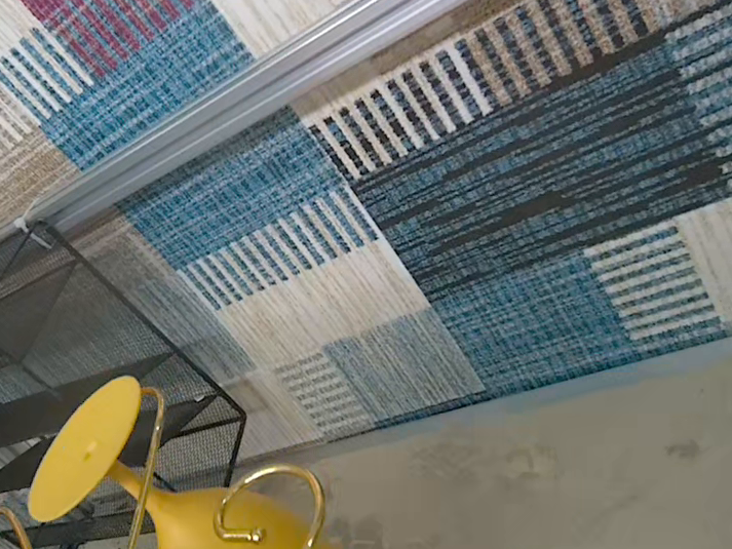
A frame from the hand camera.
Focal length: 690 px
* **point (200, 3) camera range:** 50cm
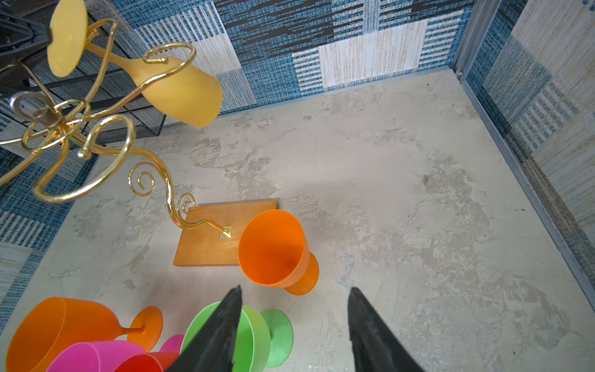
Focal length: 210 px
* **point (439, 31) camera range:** 50cm
